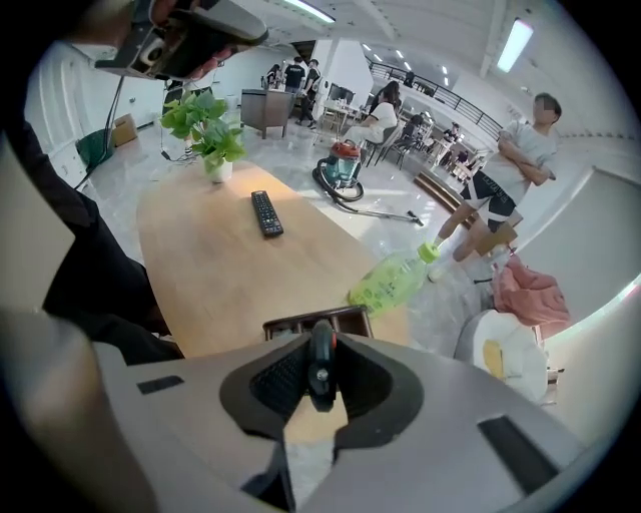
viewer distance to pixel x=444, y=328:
89.9 centimetres
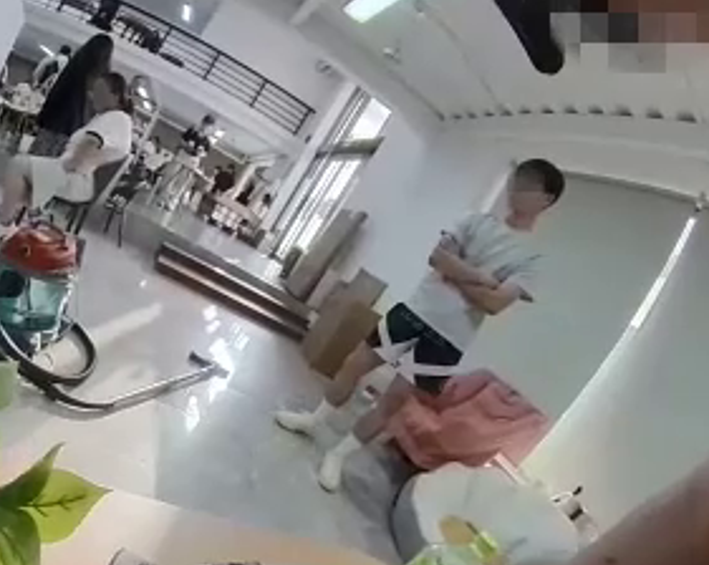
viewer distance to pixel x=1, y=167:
275.6 centimetres
